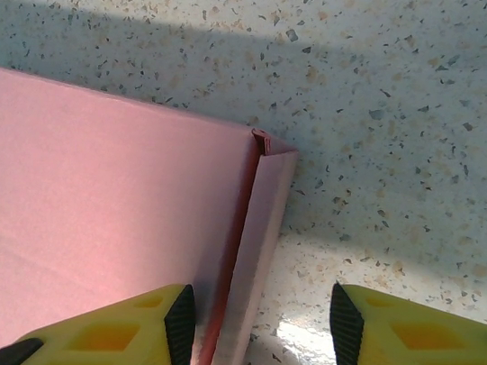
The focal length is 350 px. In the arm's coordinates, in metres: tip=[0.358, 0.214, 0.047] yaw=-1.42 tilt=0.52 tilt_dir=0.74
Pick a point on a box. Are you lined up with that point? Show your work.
Box: pixel (86, 223)
Spot straight below the gripper: (293, 262)
Error right in the picture: about -0.055 m
Error up in the picture: about 0.019 m
Picture right, in the arm's axes = (cos(yaw), sin(yaw)) = (cos(-1.42), sin(-1.42)) = (0.150, -0.989)
Picture up, in the arm's axes = (-sin(yaw), cos(yaw)) = (0.989, 0.150)
Move = error right * picture right + error up * picture up = -0.055 * (0.150, -0.989) + 0.019 * (0.989, 0.150) = (0.011, 0.057) m
New position = tip + move = (0.358, 0.214) + (0.011, 0.057) = (0.369, 0.271) m
Distance to move = sqrt(0.011^2 + 0.057^2) = 0.058 m
Lined up (within 0.02 m)? 0.058 >= 0.02, so no
